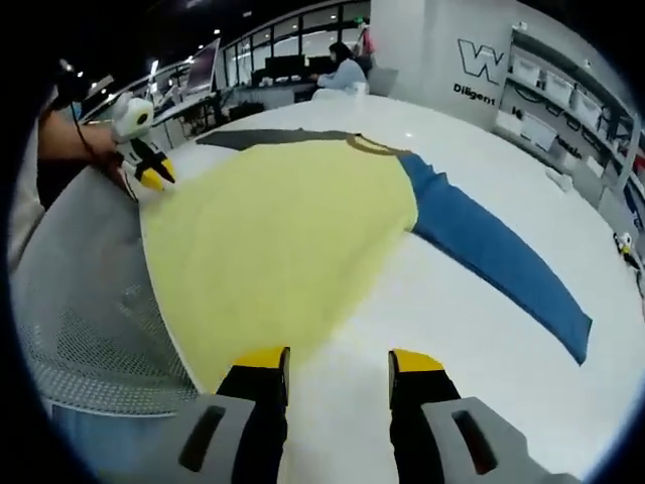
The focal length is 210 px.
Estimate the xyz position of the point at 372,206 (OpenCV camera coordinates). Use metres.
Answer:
(0.045, -0.054, 0.245)

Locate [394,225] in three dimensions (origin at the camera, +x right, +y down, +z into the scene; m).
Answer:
(0.063, -0.028, 0.218)

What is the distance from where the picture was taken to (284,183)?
282mm

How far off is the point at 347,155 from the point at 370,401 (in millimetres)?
344

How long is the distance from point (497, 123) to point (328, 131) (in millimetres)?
1843

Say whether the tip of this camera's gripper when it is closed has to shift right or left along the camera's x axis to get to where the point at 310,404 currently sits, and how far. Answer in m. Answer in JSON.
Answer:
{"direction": "left", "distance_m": 0.027}

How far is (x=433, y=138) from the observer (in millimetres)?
454

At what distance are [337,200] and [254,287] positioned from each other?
0.142m

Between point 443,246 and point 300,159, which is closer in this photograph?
point 443,246

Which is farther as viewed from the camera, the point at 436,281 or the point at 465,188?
the point at 465,188

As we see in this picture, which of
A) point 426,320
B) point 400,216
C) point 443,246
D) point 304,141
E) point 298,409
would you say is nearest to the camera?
point 298,409

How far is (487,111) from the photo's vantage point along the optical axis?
151.5 centimetres

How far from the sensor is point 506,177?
13.72 inches

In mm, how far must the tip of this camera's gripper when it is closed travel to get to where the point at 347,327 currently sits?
25

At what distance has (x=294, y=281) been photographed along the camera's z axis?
179 millimetres

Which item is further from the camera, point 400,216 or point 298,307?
point 400,216

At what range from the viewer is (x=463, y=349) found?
135 mm

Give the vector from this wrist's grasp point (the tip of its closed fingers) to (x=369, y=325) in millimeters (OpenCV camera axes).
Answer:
(15, 0, 26)

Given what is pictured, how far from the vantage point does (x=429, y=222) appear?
8.80 inches

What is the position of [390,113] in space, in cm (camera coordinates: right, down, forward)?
(19.8, -49.0, 62.0)

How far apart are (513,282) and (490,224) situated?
0.094 meters

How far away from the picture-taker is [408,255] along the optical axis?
7.81 inches

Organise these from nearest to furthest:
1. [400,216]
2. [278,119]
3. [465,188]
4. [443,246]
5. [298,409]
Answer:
[298,409] → [443,246] → [400,216] → [465,188] → [278,119]

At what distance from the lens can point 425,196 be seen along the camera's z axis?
257mm

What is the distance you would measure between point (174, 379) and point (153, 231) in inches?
8.70

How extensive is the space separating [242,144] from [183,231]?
287 mm

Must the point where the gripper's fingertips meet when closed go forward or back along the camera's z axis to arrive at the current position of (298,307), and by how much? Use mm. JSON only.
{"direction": "forward", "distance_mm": 36}
